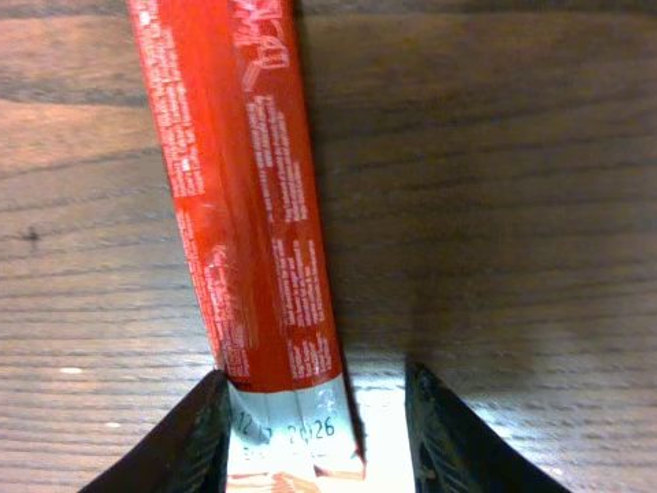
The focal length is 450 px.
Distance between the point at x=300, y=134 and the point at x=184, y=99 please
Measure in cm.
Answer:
About 2.3 cm, straight-line.
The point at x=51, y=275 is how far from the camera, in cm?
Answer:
Its depth is about 10.5 cm.
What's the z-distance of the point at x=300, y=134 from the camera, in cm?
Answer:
Close to 8.5 cm.
